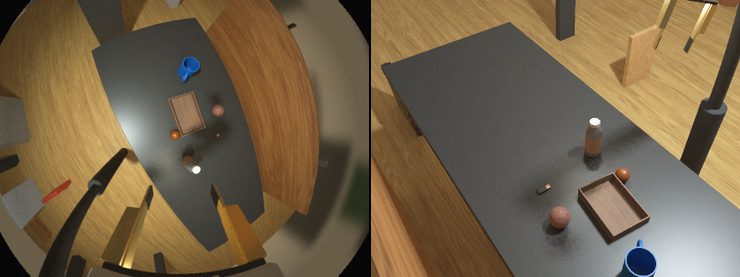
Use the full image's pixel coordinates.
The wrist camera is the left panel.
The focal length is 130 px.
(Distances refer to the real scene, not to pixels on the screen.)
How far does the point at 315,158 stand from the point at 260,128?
0.46 meters

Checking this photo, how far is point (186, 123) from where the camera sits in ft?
1.90

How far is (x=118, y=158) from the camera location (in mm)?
886

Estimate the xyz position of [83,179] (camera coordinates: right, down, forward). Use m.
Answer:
(-1.205, 0.485, 1.142)

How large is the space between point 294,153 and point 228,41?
0.84 m

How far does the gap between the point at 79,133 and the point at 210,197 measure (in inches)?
56.53

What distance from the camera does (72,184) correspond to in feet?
3.60

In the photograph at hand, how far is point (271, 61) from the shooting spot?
0.48m

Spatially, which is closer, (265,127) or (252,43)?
(252,43)

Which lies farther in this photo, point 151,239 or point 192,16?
point 151,239

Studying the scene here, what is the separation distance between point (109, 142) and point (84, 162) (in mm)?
424

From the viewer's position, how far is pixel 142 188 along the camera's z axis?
1.35 metres

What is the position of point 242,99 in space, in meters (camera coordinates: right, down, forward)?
(0.435, -0.294, 0.865)

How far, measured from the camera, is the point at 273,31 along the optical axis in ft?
1.16

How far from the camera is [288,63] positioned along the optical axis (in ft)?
1.31

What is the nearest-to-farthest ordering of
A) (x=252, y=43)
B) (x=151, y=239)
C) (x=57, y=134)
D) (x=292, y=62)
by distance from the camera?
(x=292, y=62), (x=252, y=43), (x=57, y=134), (x=151, y=239)

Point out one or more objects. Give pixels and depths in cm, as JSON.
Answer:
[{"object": "tray", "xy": [186, 113], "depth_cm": 57.3}, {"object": "bottle", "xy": [191, 164], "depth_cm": 49.9}, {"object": "ball", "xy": [174, 135], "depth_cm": 53.1}, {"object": "mug", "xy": [190, 66], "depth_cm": 53.2}]

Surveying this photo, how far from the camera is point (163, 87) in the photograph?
0.53 meters
